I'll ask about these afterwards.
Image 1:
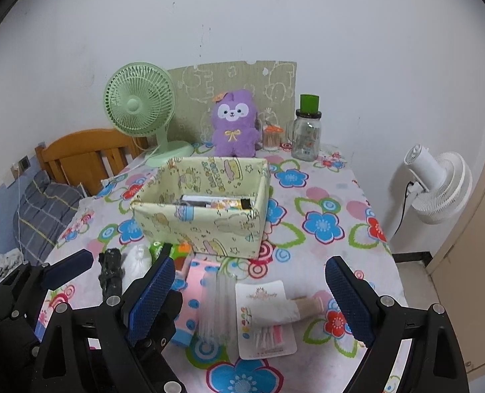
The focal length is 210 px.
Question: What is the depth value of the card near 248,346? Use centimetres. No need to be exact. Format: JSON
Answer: {"value_cm": 20}

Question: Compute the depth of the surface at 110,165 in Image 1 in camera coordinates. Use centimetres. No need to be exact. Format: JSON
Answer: {"value_cm": 80}

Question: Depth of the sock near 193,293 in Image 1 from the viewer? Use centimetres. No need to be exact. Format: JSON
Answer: {"value_cm": 24}

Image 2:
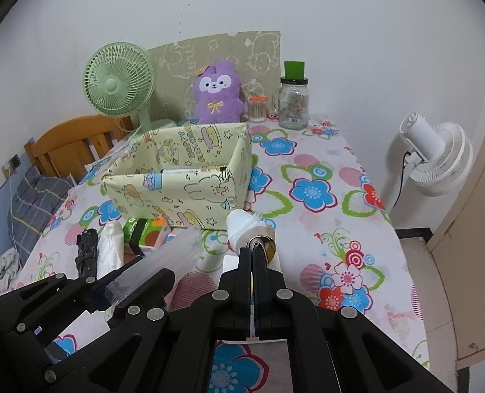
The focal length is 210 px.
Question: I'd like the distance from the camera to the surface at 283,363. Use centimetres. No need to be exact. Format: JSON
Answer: {"value_cm": 15}

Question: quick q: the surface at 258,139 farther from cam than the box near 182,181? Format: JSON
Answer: {"value": true}

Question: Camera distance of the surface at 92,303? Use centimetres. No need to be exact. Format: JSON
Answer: {"value_cm": 8}

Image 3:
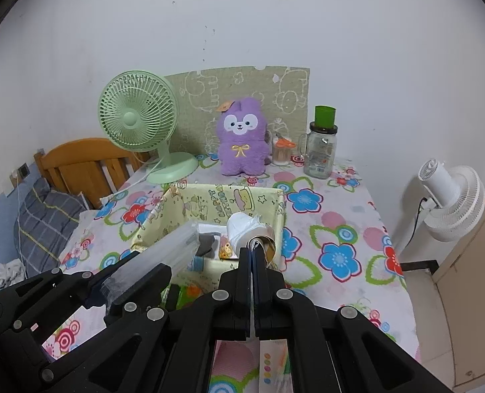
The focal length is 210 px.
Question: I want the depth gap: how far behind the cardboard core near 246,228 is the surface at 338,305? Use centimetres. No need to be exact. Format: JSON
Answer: {"value_cm": 10}

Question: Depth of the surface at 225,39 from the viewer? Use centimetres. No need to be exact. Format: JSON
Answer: {"value_cm": 45}

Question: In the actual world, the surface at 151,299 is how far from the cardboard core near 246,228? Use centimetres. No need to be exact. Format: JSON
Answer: {"value_cm": 8}

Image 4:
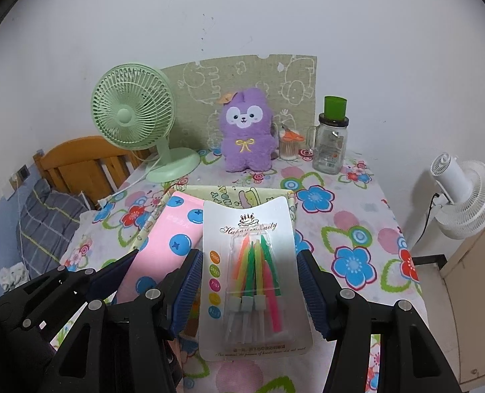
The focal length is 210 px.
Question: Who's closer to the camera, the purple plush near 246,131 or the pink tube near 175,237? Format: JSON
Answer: {"value": "pink tube"}

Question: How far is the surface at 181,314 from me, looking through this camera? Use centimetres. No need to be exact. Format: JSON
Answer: {"value_cm": 7}

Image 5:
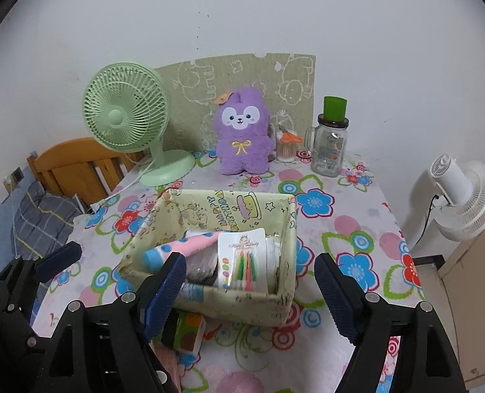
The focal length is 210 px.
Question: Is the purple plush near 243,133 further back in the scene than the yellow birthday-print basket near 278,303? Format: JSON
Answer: {"value": true}

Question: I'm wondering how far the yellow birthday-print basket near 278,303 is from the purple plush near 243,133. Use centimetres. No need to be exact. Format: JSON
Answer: {"value_cm": 38}

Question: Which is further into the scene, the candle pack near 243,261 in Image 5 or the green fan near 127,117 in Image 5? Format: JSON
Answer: {"value": "green fan"}

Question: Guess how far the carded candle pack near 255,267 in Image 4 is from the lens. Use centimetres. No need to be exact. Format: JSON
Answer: {"value_cm": 12}

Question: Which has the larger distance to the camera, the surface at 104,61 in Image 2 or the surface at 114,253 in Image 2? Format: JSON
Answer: {"value": "surface at 104,61 in Image 2"}

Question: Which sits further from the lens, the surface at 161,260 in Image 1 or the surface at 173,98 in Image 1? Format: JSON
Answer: {"value": "surface at 173,98 in Image 1"}

